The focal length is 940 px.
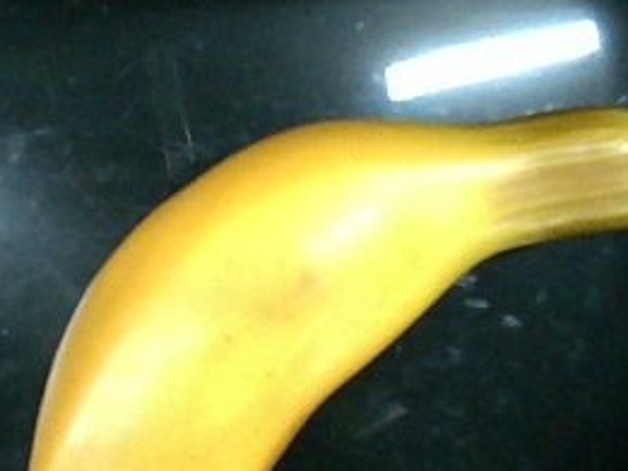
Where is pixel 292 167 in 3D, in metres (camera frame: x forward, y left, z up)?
(0.133, 0.003, 0.010)

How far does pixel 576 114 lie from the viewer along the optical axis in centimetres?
14.6

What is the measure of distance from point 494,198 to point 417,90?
0.037 metres

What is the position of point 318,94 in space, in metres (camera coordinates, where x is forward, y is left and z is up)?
(0.165, 0.000, 0.024)

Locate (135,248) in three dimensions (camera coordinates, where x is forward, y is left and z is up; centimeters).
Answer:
(13.4, 2.6, -0.2)

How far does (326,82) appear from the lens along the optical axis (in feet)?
0.541

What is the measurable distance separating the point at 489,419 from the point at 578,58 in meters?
0.064

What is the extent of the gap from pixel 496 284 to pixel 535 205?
0.034m

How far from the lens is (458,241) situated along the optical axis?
0.137 metres

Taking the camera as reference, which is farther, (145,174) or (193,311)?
(145,174)

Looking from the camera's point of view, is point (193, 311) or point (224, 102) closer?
point (193, 311)

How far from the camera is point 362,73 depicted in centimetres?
16.6

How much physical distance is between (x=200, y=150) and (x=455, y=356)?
0.058 metres

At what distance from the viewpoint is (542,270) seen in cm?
17.0

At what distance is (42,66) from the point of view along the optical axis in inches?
6.30

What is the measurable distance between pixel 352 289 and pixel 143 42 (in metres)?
0.062

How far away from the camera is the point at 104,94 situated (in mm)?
161

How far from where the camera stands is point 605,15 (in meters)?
0.169

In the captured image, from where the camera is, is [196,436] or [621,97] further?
[621,97]

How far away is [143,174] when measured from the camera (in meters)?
0.162

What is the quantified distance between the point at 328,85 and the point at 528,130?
0.126 ft
